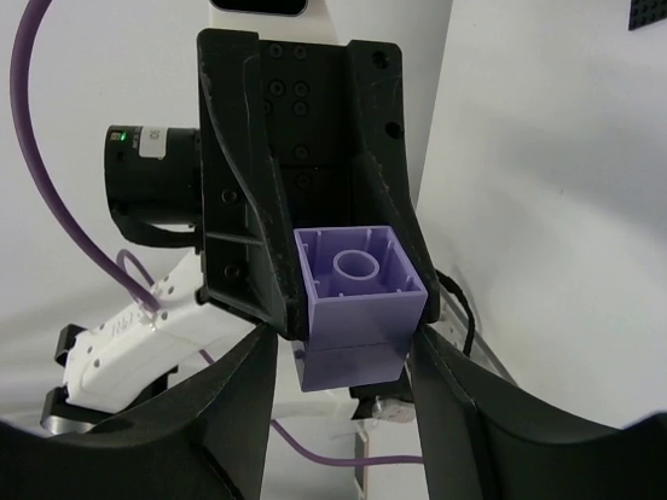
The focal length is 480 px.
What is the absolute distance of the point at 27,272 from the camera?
31.25 inches

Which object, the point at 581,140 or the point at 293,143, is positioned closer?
the point at 293,143

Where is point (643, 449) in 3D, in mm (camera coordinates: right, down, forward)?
(25, 16, 37)

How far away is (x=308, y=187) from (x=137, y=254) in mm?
645

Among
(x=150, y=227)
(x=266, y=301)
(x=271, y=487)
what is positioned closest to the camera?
(x=266, y=301)

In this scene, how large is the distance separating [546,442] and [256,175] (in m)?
0.122

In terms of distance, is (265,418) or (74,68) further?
(74,68)

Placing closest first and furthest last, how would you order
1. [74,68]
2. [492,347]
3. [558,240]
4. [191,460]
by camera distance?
1. [191,460]
2. [558,240]
3. [492,347]
4. [74,68]

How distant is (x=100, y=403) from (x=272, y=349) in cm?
34.3

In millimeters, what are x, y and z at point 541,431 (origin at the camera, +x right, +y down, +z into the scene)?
(28, 24, 62)

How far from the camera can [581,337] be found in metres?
0.403

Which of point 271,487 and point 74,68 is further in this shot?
point 271,487

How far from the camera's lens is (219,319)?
13.71 inches

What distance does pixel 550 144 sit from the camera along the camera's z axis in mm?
443

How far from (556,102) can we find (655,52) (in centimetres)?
10.5

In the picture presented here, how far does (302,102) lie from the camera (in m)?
0.199

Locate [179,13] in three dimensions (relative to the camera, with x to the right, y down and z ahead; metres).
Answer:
(-0.207, -0.318, 0.651)

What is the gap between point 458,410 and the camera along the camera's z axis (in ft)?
0.273

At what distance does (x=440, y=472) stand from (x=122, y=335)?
0.337 m

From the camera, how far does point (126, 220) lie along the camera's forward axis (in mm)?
272

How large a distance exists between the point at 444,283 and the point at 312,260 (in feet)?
1.614

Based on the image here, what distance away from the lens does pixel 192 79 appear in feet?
2.261

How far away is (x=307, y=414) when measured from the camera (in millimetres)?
516
